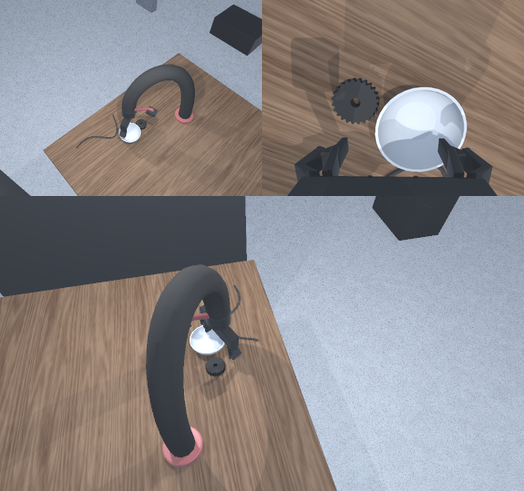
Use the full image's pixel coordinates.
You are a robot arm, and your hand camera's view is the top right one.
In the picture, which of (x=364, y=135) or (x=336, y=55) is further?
(x=364, y=135)

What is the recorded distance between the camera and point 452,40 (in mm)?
173

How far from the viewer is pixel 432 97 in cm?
17.4

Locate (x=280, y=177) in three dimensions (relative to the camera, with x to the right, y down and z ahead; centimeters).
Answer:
(-15.4, 11.0, 20.3)

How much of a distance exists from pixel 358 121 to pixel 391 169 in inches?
3.56

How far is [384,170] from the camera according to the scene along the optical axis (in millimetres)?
210

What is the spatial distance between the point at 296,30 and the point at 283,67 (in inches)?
1.77

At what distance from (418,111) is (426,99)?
18 mm

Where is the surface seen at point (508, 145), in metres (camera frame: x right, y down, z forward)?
(0.164, 0.068, 0.212)

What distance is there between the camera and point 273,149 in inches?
7.57

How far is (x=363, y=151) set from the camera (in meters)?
0.200

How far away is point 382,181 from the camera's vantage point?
105 mm

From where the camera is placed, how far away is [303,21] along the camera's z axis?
0.523ft

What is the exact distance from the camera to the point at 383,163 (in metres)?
0.207

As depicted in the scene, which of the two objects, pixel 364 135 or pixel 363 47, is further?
pixel 364 135

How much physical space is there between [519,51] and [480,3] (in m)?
0.076
